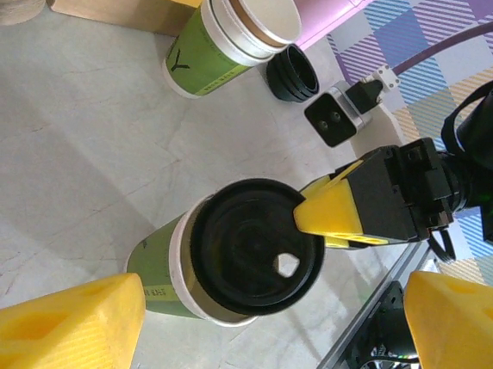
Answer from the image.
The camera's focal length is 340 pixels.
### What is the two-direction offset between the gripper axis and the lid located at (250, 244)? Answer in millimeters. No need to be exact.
13 to the left, 63 down

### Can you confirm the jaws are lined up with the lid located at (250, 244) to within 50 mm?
no

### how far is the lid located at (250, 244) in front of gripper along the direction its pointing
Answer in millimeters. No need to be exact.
96

